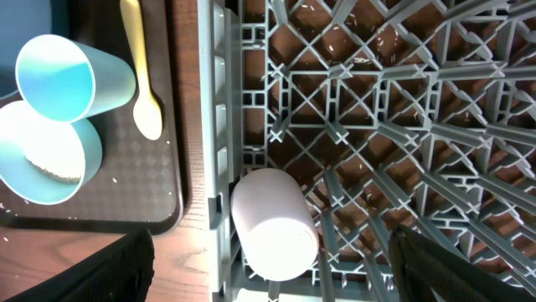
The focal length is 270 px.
the light blue cup at (75, 80) distance to camera (m) = 0.286
end effector aim correction toward the light blue cup at (75, 80) (m; count left and up as positive) = [0.203, 0.020]
TCP approach distance the spoon (m) = 0.234
the spoon left/right from fingers (m; count left as positive) = 0.140
